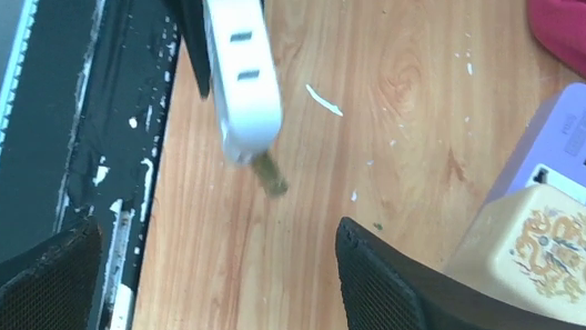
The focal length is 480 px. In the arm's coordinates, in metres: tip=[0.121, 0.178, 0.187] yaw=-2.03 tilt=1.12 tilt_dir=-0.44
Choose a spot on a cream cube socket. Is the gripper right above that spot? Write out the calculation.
Cream cube socket: at (546, 257)
Going straight down, the gripper lands at: (241, 262)
Gap right in the image ≈ 0.146 m
Gap up in the image ≈ -0.004 m
Image right, in the arm's axes = (cos(yaw), sin(yaw)) = (cos(-2.03), sin(-2.03)) = (-0.443, -0.896)
Image up, in the arm's axes = (-sin(yaw), cos(yaw)) = (0.896, -0.443)
Move = gap right · image right + gap up · image up = 0.146 · (-0.443, -0.896) + (-0.004) · (0.896, -0.443) = (-0.068, -0.129) m
Target = tip + move = (0.121, 0.178) + (-0.068, -0.129) = (0.053, 0.049) m
Distance to move = √((-0.068)² + (-0.129)²) = 0.146 m
Lined up (within 0.02 m)? 0.146 ≥ 0.02, so no
